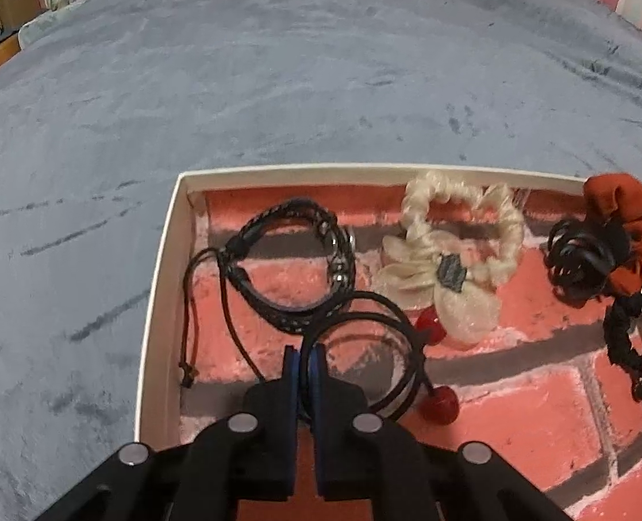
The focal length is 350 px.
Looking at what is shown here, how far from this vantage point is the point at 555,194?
206 millimetres

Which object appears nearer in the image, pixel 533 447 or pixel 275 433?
pixel 275 433

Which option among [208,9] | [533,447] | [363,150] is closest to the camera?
[533,447]

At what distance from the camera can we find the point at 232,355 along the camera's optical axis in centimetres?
14.5

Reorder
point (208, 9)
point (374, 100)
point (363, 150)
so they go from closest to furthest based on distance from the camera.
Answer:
point (363, 150), point (374, 100), point (208, 9)

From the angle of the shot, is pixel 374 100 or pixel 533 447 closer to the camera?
pixel 533 447

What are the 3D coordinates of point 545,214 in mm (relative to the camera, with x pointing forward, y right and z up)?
(216, 161, 33)

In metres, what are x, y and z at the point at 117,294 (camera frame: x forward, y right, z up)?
(0.159, -0.104, -0.017)

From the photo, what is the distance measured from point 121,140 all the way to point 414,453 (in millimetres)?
287

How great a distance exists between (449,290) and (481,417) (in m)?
0.061

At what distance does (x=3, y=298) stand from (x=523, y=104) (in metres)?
0.504

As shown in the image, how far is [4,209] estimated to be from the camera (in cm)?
19.2

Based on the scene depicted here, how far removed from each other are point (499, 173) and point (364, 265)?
0.103 meters

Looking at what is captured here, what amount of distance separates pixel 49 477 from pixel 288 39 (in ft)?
1.550

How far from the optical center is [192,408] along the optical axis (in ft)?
0.423

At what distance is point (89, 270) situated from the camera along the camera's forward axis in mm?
167

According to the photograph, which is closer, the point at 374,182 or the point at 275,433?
the point at 275,433

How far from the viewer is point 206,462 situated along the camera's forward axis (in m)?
0.061

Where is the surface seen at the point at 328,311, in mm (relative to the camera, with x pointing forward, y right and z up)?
(154, 3, -22)

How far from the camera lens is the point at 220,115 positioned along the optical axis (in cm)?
26.4

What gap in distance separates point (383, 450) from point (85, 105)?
391mm

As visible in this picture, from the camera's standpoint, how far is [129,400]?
0.421 ft

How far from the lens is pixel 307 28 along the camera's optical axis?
0.408 metres
